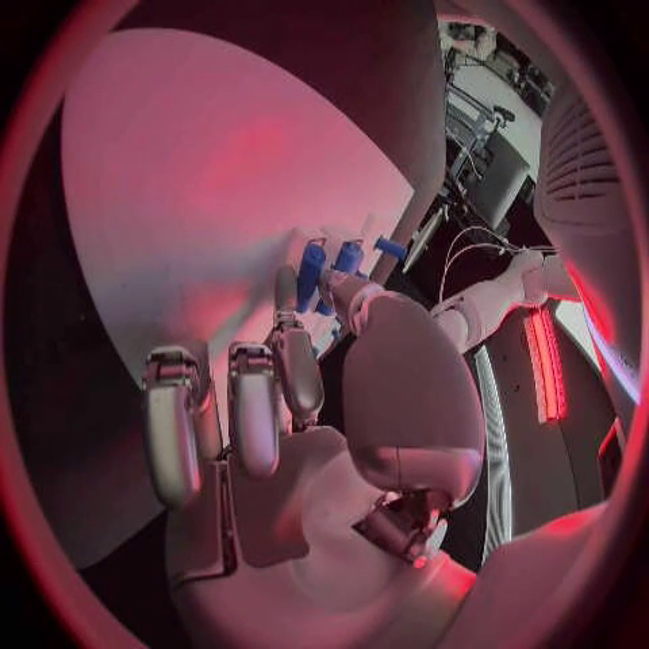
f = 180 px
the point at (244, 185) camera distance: 7 centimeters.
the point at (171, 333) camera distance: 8 centimeters.
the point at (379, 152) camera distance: 13 centimeters.
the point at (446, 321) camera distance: 34 centimeters.
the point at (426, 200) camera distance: 43 centimeters.
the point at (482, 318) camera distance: 32 centimeters.
